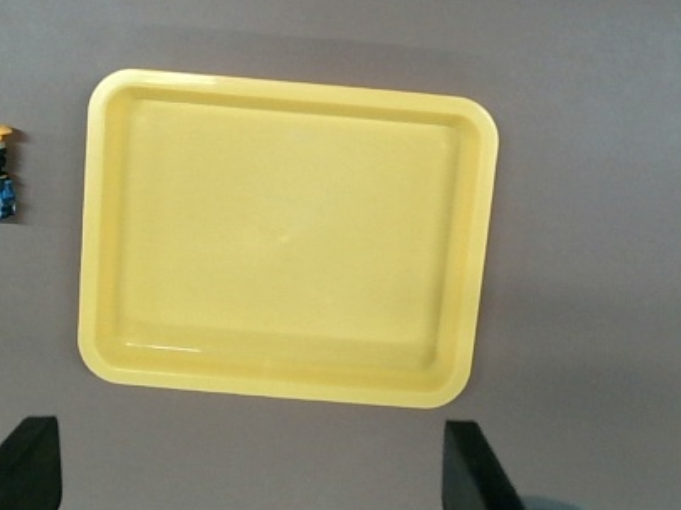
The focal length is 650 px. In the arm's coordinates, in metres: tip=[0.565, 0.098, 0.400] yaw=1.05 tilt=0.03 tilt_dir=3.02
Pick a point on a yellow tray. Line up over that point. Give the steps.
Yellow tray: at (285, 234)
Where the gripper would land: (291, 228)
Error right in the image ≈ -0.005 m
Error up in the image ≈ -0.005 m
Image right, in the arm's axes = (cos(yaw), sin(yaw)) = (cos(1.05), sin(1.05)) = (0.498, 0.867)
Image up, in the arm's axes = (-sin(yaw), cos(yaw)) = (-0.867, 0.498)
Move = error right · image right + error up · image up = -0.005 · (0.498, 0.867) + (-0.005) · (-0.867, 0.498) = (0.002, -0.007) m
Goal = tip + move = (0.565, 0.098) + (0.002, -0.007) = (0.567, 0.091) m
Distance to move = √(0.002² + (-0.007)²) = 0.007 m
Lined up to begin with (within 0.02 m)? 0.007 < 0.02, so yes
